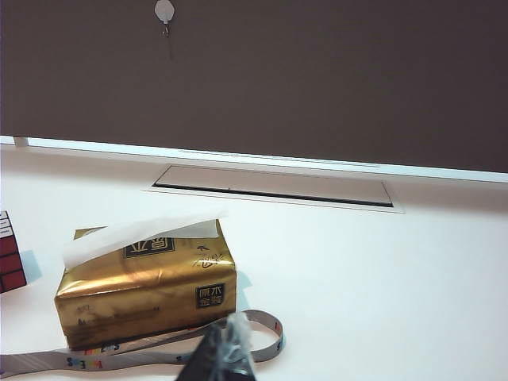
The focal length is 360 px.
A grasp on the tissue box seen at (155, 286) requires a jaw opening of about 7.6 centimetres.
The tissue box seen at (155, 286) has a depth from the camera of 27.8 centimetres.
